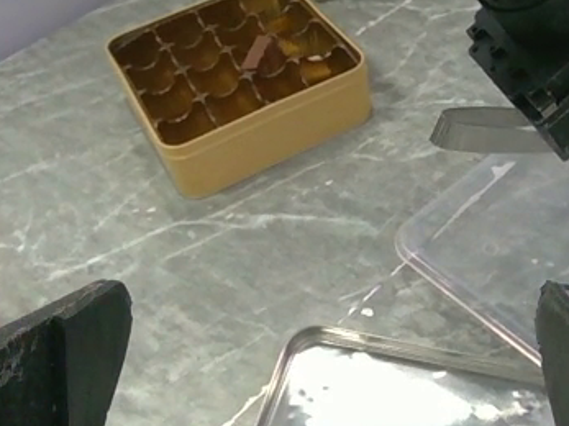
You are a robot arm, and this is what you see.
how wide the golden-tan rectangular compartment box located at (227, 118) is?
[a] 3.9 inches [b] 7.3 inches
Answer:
b
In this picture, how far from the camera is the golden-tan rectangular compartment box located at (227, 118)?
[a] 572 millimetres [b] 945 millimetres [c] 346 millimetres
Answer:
a
